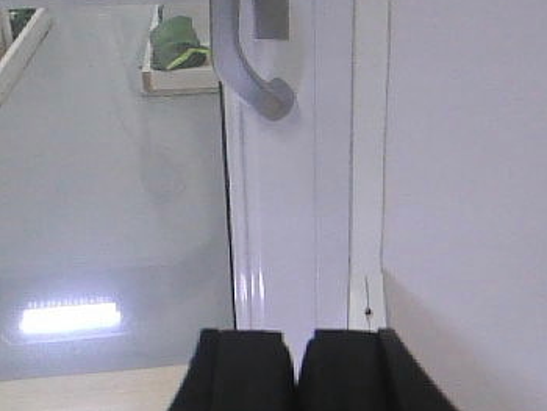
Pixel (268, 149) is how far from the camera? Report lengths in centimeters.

67.5cm

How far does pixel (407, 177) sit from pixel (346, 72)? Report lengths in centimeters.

11.8cm

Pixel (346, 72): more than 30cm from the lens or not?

Yes

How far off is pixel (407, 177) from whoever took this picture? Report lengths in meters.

0.689m

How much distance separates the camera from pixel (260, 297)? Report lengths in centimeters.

76.3cm

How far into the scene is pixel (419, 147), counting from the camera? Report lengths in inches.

26.7in

